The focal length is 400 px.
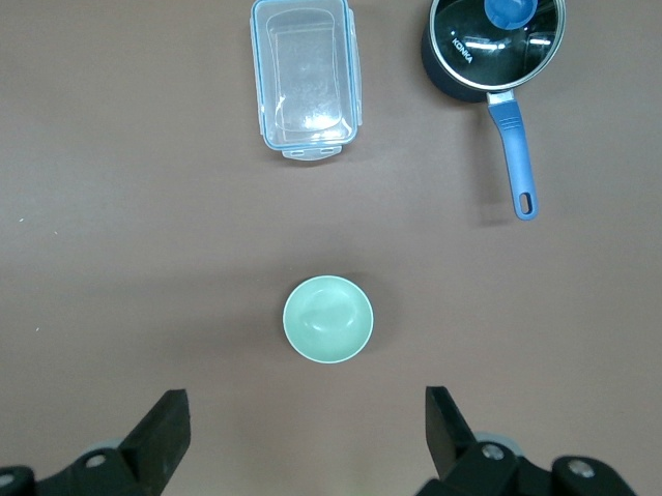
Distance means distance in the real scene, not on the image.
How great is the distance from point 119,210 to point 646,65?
831 mm

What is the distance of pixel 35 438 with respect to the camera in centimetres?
68.5

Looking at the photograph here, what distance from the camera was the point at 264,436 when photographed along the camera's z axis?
672 mm

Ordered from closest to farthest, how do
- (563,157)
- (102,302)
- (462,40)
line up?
1. (462,40)
2. (563,157)
3. (102,302)

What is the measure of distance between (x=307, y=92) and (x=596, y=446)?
2.386 ft

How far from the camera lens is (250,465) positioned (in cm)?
67.9

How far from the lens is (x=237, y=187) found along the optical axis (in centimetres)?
62.8

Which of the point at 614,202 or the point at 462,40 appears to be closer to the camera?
the point at 462,40

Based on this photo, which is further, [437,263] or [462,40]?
[437,263]

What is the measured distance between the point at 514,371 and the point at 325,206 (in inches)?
15.93

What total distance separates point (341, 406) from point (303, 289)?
0.211 metres

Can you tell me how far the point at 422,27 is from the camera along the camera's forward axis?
592mm

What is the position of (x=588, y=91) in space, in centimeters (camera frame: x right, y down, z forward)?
(38.5, -23.4, 59.1)

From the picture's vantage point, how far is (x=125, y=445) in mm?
115

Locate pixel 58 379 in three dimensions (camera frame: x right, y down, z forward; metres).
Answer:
(-0.460, 0.222, 0.673)

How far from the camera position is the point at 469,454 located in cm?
10.5

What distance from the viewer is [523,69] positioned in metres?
0.524

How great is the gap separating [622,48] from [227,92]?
0.589 metres

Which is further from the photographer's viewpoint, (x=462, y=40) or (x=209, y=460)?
(x=209, y=460)

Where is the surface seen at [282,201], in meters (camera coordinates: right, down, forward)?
(-0.076, -0.073, 0.628)

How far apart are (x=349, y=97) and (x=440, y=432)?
503mm

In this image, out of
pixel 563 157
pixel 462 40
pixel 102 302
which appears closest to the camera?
pixel 462 40

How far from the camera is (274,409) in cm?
66.7
